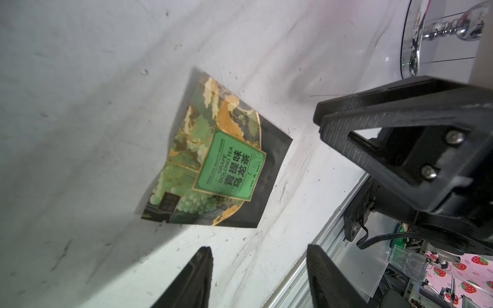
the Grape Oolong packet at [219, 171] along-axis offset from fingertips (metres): 0.035
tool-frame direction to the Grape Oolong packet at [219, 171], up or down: up
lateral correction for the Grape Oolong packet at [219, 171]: left
